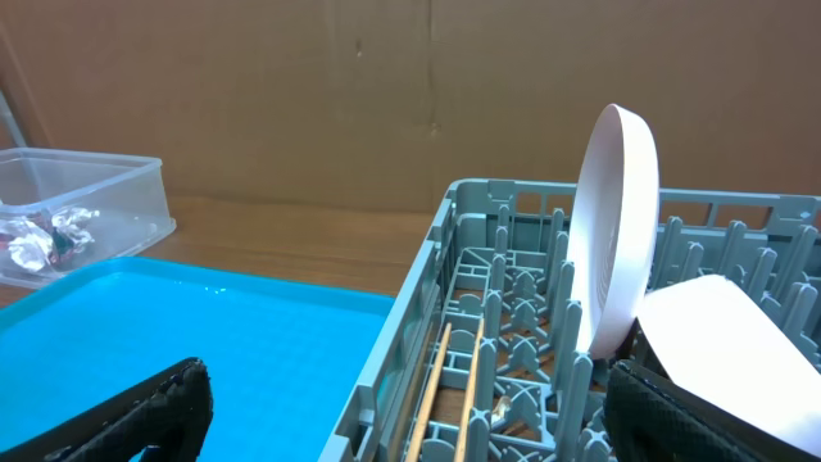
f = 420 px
Gripper-frame vertical error to the wooden chopstick at (423,417)? Give it in inches. Nudge it 6.4 inches down.
Gripper needs to go left or right to reach the wooden chopstick at (423,417)? Pretty sure it's right.
Say whether the dish rack at (491,270) is left of the gripper. Write 1 for yes and 0 for no. 0
How much more must the gripper move forward for its fingers to be level with the dish rack at (491,270)? Give it in inches. 11.6 inches along the approach axis.
